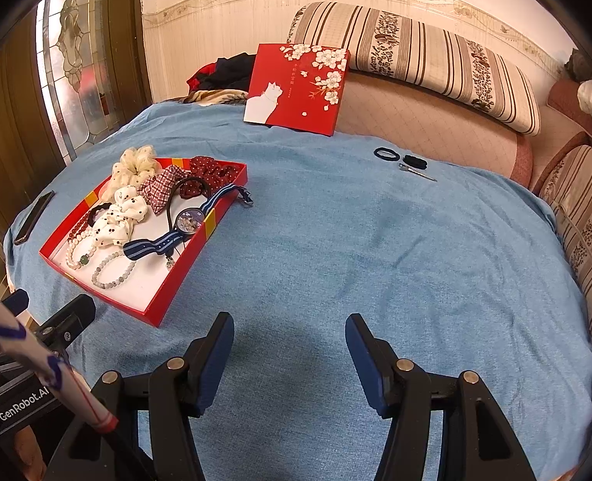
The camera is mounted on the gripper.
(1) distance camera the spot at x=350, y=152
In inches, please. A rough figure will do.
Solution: Roughly 19 in from the viewpoint.
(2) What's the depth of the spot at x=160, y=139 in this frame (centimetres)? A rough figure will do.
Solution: Around 51 cm.
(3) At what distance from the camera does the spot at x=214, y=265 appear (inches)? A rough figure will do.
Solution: That's 10 in.
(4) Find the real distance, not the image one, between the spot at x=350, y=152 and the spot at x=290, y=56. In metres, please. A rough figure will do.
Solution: It comes to 0.31 m.
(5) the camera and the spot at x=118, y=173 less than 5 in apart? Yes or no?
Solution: no
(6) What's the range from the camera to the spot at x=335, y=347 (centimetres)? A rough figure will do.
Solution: Around 19 cm.
